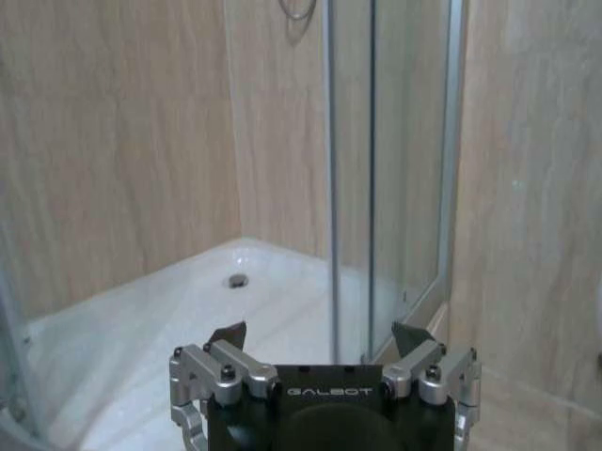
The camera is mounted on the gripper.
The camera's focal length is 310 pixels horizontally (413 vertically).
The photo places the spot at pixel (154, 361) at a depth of 71 cm.
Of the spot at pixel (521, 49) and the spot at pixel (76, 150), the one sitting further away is the spot at pixel (76, 150).
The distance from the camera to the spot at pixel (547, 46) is 61 cm.
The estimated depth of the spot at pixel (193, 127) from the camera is 104 cm.
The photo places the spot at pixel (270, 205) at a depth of 118 cm.
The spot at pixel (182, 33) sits 98 cm from the camera.
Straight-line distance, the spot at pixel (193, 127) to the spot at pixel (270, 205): 34 cm.
